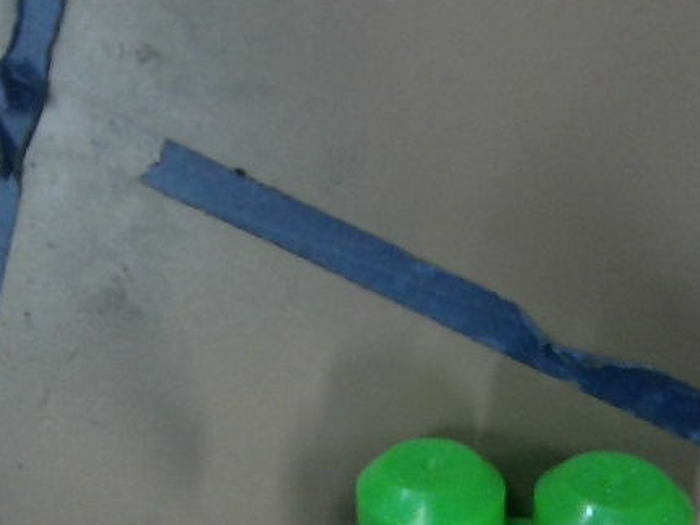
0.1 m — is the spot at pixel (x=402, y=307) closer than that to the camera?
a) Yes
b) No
b) No

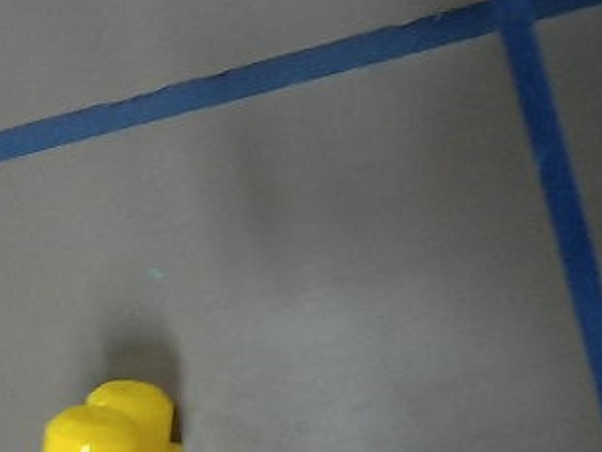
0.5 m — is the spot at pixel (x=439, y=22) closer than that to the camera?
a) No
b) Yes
b) Yes

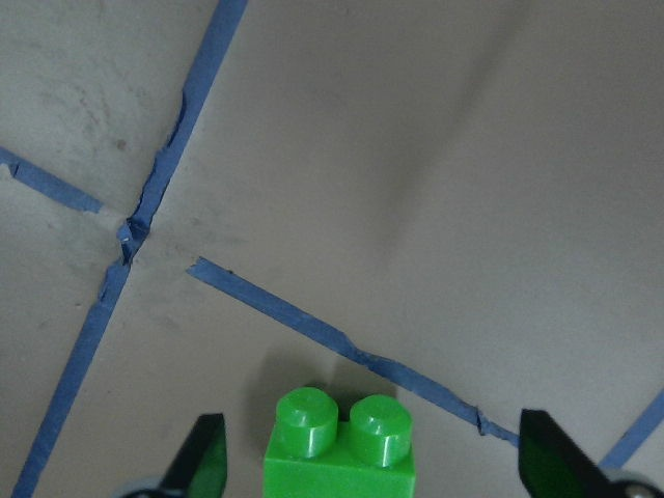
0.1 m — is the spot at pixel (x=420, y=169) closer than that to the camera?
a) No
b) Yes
a) No

